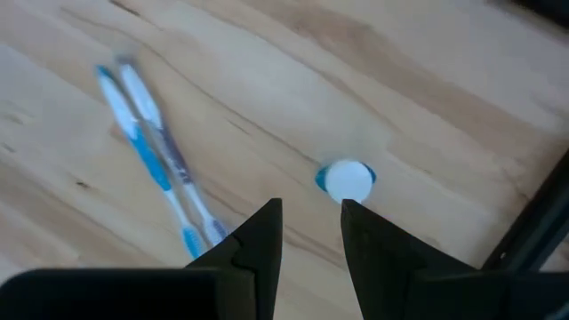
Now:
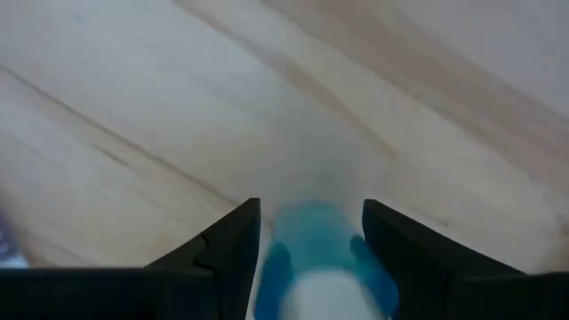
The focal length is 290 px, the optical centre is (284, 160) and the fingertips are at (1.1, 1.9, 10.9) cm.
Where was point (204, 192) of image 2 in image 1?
[290, 151]
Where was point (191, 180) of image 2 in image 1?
[283, 144]
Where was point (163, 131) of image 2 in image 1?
[267, 115]
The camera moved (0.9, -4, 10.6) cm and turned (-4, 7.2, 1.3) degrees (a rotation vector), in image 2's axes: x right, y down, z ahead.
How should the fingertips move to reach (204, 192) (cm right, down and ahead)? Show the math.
Same point in image 1: (290, 151)
Lens distortion: small
Without the rotation = (290, 151) rotated by (4, -7.2, -1.3) degrees = (253, 131)
Shift in y = 131 - 192 = -61 px
Pixels from centre = 131 - 160 = -29 px
Depth = (focal length * move down - pixels from centre * move ahead) / shift = (290 * (-4) - (-29) * 10.6) / (-61) = (-1160 - (-307.4)) / (-61) = -852.6 / (-61) = 14.0 cm
Right of the camera = (x - centre x) * depth / focal length = (204 - 284) * 14.0 / 290 = -3.9 cm
Down from the camera = (y - centre y) * depth / focal length = (192 - 160) * 14.0 / 290 = 1.5 cm
From the fingertips = (right, down, depth) - fingertips = (-3.9, 1.5, 14.0) - (1.1, 1.9, 10.9) = (-5.0, -0.4, 3.1) cm
Between the fingers? no
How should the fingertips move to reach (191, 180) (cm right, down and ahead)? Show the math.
Same point in image 1: (283, 144)
Lens distortion: small
Without the rotation = (283, 144) rotated by (4, -7.2, -1.3) degrees = (246, 124)
Shift in y = 124 - 180 = -56 px
Pixels from centre = 124 - 160 = -36 px
Depth = (focal length * move down - pixels from centre * move ahead) / shift = (290 * (-4) - (-36) * 10.6) / (-56) = (-1160 - (-381.6)) / (-56) = -778.4 / (-56) = 13.9 cm
Right of the camera = (x - centre x) * depth / focal length = (191 - 284) * 13.9 / 290 = -4.5 cm
Down from the camera = (y - centre y) * depth / focal length = (180 - 160) * 13.9 / 290 = 1.0 cm
From the fingertips = (right, down, depth) - fingertips = (-4.5, 1.0, 13.9) - (1.1, 1.9, 10.9) = (-5.6, -0.9, 3.0) cm
Between the fingers? no
